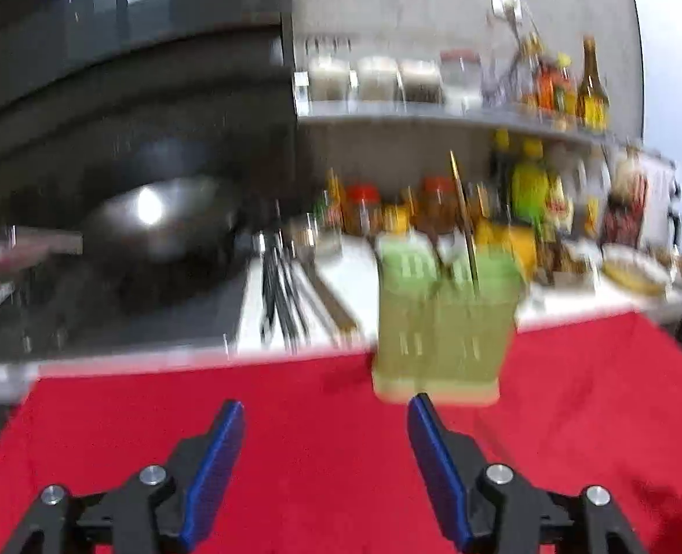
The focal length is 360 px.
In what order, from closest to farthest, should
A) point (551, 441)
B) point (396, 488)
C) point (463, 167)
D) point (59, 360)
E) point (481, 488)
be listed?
point (481, 488) < point (396, 488) < point (551, 441) < point (59, 360) < point (463, 167)

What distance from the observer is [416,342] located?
32.5cm

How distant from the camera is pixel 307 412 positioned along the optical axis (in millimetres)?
337

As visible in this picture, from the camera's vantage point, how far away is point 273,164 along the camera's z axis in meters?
0.74

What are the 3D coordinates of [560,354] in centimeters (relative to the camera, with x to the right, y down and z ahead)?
(29.3, 9.4, 40.2)

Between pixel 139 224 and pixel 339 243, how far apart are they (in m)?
0.41

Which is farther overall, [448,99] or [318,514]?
[448,99]

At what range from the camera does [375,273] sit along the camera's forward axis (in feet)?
2.08

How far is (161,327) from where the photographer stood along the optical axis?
1.547 feet

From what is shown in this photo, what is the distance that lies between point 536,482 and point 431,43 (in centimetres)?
82.4

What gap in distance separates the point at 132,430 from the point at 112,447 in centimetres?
3.1

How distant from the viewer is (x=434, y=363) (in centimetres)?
33.1

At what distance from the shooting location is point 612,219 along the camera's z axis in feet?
2.27

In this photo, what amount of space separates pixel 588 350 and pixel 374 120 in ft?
2.00

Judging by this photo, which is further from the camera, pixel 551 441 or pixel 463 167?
pixel 463 167

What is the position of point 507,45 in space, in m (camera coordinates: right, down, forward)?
(0.409, -0.581, 0.674)

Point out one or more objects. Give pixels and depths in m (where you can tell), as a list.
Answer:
- red cloth (313, 451): 0.294 m
- white counter (360, 276): 0.626 m
- pale green utensil holder (447, 328): 0.312 m
- wok (163, 223)

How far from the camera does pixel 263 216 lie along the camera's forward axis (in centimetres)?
78.1
